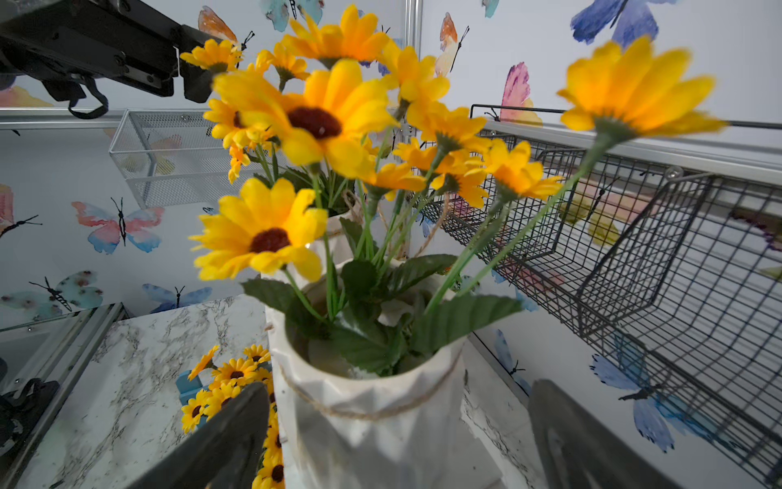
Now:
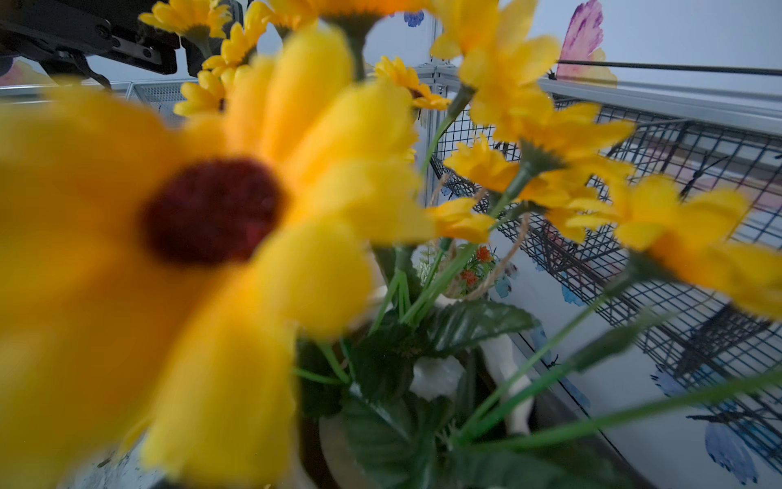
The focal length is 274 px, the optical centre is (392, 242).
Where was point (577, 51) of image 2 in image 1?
[513, 100]
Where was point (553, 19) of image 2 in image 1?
[494, 76]
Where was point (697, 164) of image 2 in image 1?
[600, 184]
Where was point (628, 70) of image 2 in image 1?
[548, 114]
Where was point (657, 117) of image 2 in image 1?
[569, 149]
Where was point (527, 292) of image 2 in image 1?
hidden
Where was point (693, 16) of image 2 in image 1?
hidden
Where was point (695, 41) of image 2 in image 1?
hidden
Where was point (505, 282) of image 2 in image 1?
hidden
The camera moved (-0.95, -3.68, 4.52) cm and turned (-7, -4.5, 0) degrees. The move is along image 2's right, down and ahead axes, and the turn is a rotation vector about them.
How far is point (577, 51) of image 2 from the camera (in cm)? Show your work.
Same point in image 1: (513, 100)
Lens distortion: small, but non-square pixels can throw off triangulation
Depth by eye: about 35.1 cm
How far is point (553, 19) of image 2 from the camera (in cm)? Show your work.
Same point in image 1: (494, 76)
Lens distortion: small, but non-square pixels can throw off triangulation
Depth by eye: about 37.3 cm
